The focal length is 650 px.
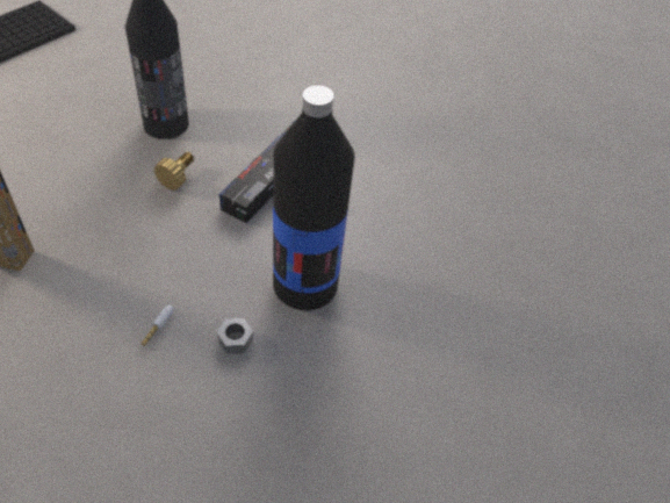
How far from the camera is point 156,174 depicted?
96.4 cm

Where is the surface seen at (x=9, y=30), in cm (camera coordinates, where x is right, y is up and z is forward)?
(-61.8, 42.0, 118.8)

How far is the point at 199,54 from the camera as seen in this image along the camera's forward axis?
3.942 ft

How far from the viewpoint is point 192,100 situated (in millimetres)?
1112

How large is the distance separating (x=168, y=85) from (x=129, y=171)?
0.15 metres

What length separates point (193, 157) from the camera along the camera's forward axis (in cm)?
98.2

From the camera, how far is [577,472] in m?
0.75

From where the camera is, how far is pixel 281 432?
745 millimetres

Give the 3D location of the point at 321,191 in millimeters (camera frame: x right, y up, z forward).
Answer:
(-15, 63, 684)

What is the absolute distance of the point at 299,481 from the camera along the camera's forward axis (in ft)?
2.33

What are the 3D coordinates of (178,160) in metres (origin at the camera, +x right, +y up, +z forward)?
(-0.236, 0.136, 0.966)

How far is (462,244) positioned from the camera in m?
0.95

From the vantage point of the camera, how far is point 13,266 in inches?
33.41
